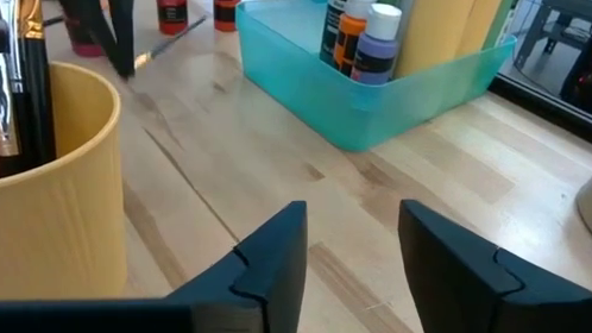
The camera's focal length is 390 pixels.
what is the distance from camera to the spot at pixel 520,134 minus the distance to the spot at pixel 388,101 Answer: The spot at pixel 520,134 sits 82 mm further back.
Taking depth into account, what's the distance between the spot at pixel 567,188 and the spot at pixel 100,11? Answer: It's about 382 mm.
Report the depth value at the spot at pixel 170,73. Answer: It's roughly 388 mm from the lens.
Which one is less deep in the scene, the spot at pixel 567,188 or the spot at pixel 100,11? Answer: the spot at pixel 100,11
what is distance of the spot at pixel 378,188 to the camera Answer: 290 mm from the camera.
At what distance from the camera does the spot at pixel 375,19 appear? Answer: The depth is 302 mm.
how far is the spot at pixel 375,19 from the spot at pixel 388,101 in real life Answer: Looks like 70 mm.
